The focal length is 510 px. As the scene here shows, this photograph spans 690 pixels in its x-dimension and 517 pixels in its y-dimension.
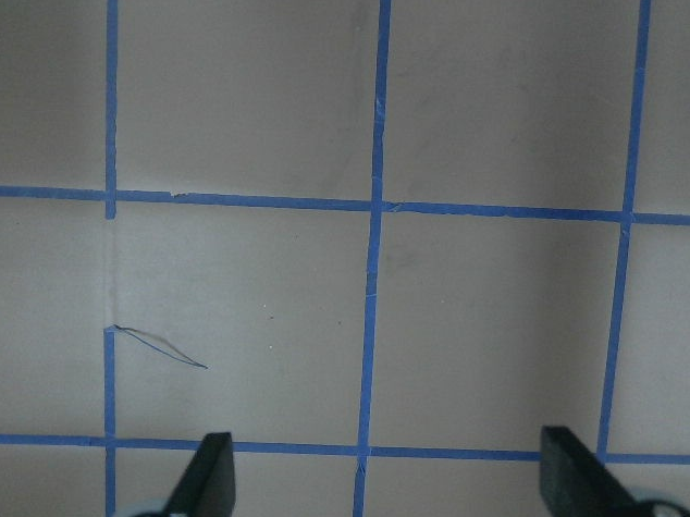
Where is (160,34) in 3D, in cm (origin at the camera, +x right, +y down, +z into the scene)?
(-16.5, -20.1, 45.2)

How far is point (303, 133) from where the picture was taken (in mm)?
464

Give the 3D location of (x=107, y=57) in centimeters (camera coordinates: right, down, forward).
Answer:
(-21.3, -18.1, 45.4)

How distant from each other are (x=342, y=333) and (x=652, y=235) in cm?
31.0

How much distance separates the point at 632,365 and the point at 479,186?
0.763ft

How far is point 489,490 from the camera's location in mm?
504

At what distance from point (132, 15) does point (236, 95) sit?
0.12m

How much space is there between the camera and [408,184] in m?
0.47

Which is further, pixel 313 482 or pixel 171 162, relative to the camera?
pixel 313 482

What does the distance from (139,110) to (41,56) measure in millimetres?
99

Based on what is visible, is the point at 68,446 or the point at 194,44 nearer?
the point at 194,44

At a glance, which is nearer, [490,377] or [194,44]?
[194,44]

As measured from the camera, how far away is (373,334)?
485mm

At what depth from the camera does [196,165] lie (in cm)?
46.6

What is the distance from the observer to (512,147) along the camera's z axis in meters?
0.47

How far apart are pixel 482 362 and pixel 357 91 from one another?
0.28 metres

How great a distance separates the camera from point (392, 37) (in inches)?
17.96

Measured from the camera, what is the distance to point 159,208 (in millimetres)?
469

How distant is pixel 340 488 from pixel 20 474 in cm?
31.5

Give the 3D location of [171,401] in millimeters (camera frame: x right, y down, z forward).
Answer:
(-168, 138, 489)

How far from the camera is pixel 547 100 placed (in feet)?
1.52
